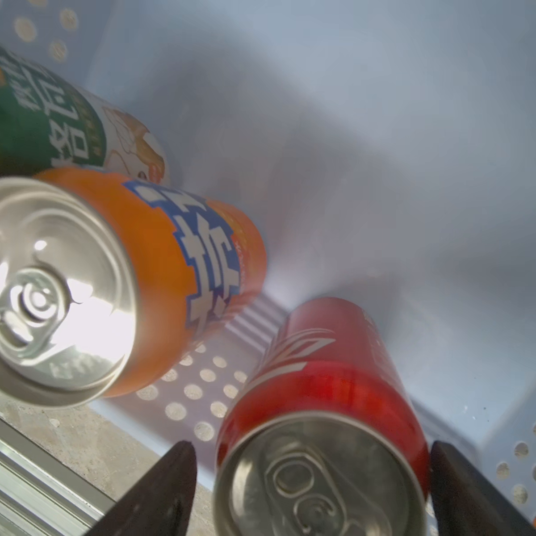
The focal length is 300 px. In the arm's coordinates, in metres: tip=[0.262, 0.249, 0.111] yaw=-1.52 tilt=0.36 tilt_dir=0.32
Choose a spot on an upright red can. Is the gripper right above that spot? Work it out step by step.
Upright red can: pixel (328, 385)
Spot straight below the gripper: (313, 456)
Offset right in the image ≈ 0.005 m
Offset up in the image ≈ 0.028 m
Image right, in the arm's axes = (cos(yaw), sin(yaw)) = (cos(-1.52), sin(-1.52)) = (0.051, -0.999)
Image up, in the arm's axes = (-sin(yaw), cos(yaw)) = (0.999, 0.051)
Move = offset right × image right + offset up × image up = 0.005 × (0.051, -0.999) + 0.028 × (0.999, 0.051) = (0.028, -0.004) m
New position = tip + move = (0.262, 0.249) + (0.028, -0.004) = (0.290, 0.245) m
Distance to move = √(0.028² + (-0.004)²) = 0.028 m
Lined up (within 0.02 m)? 0.028 ≥ 0.02, so no
